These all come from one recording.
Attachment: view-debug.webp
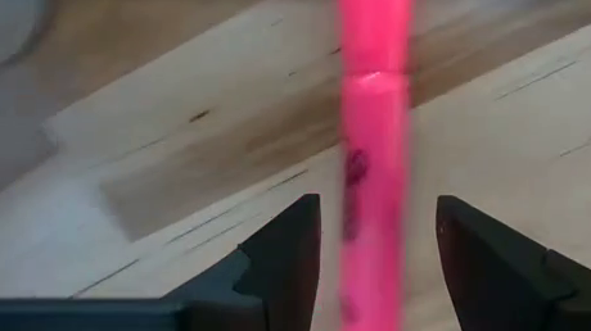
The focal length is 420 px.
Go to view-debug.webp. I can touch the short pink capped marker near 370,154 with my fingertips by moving 0.4 centimetres to the left, 1.8 centimetres up and 0.1 centimetres back.
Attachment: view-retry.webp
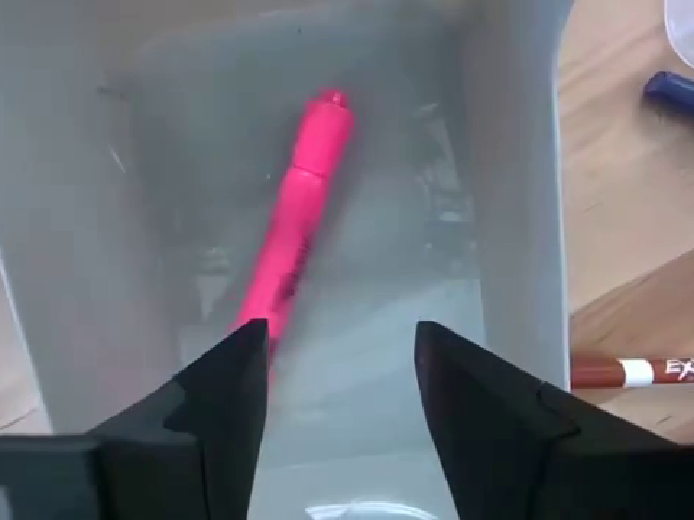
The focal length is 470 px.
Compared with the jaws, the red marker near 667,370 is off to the right.
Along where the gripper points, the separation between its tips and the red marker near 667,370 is 6.2 centimetres.
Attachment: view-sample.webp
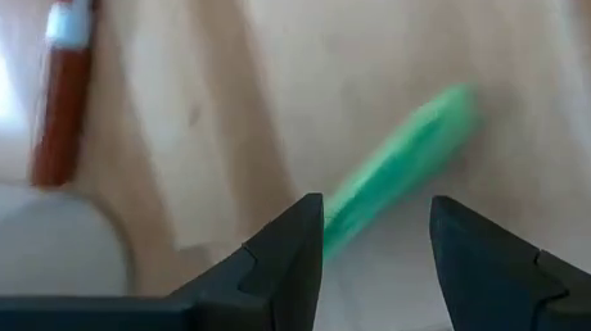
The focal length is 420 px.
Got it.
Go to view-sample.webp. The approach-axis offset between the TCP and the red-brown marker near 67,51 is 3.4 centimetres.
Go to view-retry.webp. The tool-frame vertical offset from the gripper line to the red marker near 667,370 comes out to 4.7 centimetres down.
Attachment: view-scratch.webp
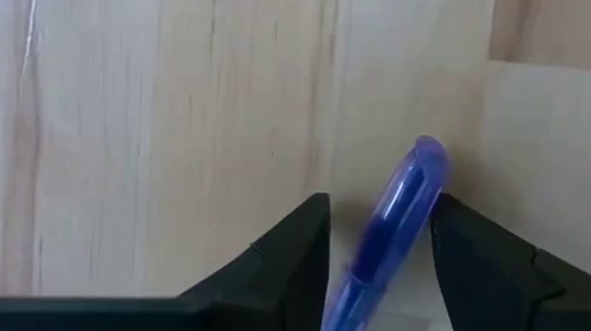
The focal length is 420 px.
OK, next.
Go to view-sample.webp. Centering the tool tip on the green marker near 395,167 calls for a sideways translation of 0.3 centimetres to the right.
